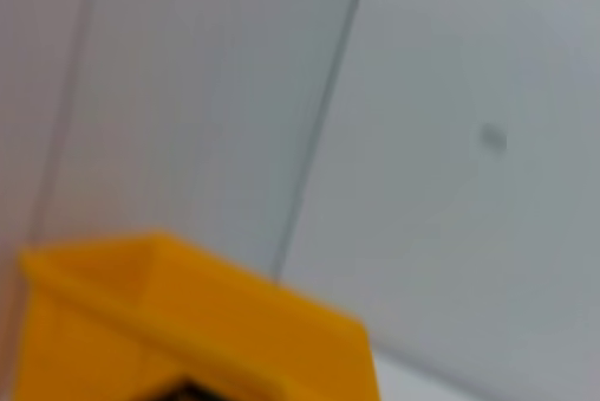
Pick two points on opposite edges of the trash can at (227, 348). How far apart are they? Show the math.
Physical size ≈ 22.4 cm
Edge pixels: (21, 348), (370, 348)
Size in pixels = 370 - 21 = 349 px
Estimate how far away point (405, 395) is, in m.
0.716
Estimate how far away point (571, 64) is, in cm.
74.0
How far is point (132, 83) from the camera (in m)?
0.514
